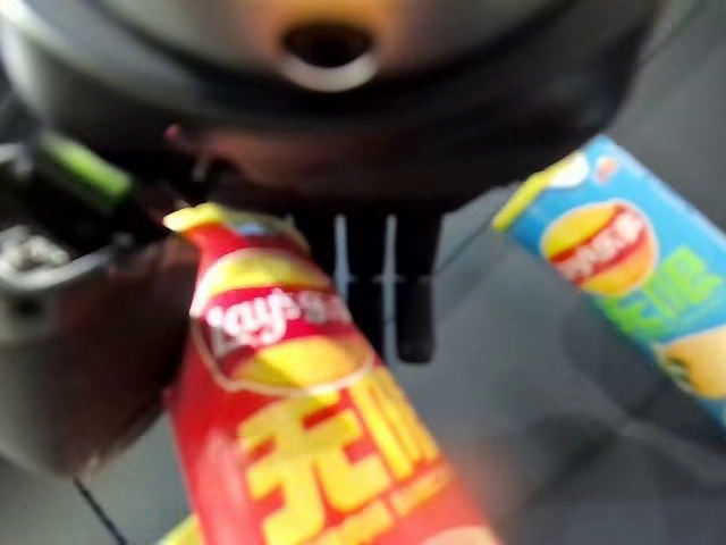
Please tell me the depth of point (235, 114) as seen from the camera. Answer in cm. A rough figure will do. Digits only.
5

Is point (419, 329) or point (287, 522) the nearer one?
point (287, 522)

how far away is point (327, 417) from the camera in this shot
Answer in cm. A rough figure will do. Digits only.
6

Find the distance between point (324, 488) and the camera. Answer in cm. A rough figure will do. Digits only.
6

